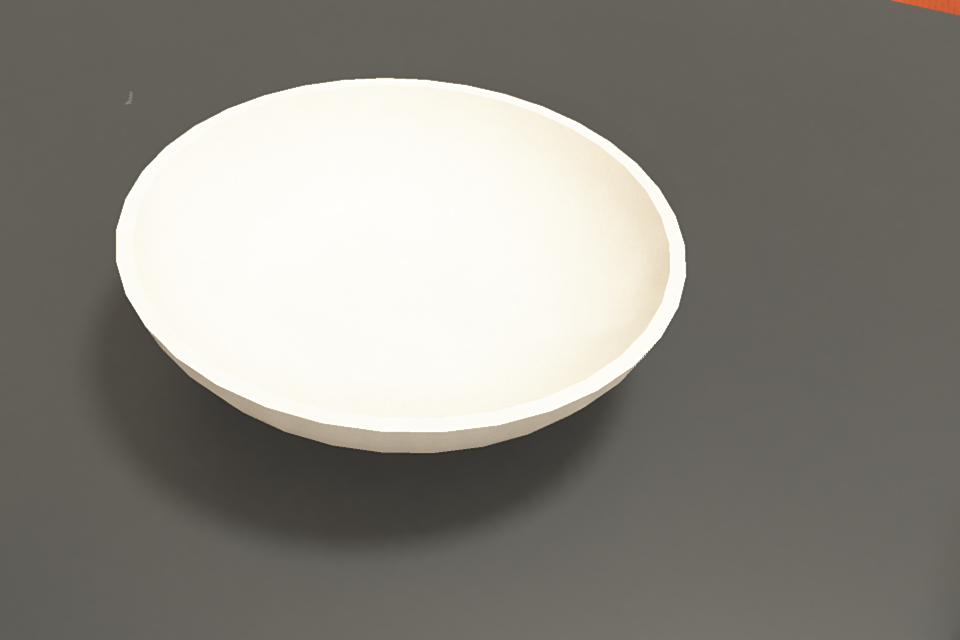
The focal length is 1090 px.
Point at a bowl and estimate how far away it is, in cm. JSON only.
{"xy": [400, 263], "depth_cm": 24.1}
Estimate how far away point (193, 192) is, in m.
0.23
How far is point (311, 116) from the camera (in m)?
0.25
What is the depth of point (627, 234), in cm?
23.1
